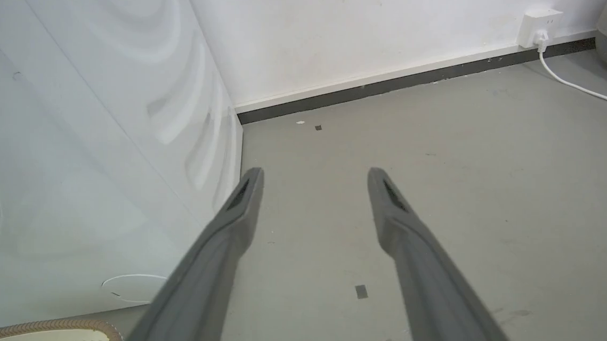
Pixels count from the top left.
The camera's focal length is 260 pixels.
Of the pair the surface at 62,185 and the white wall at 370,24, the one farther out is the white wall at 370,24.
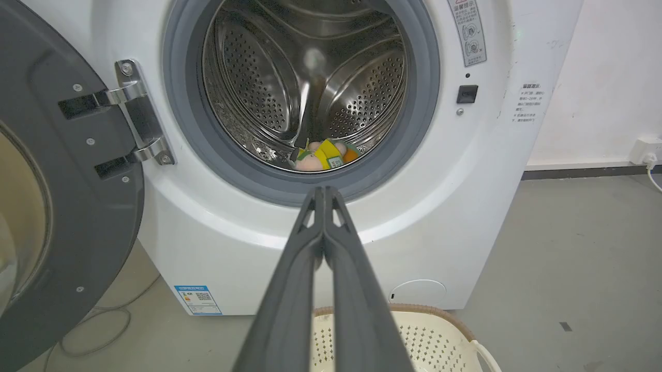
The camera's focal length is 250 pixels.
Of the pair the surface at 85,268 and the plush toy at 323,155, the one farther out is the plush toy at 323,155.
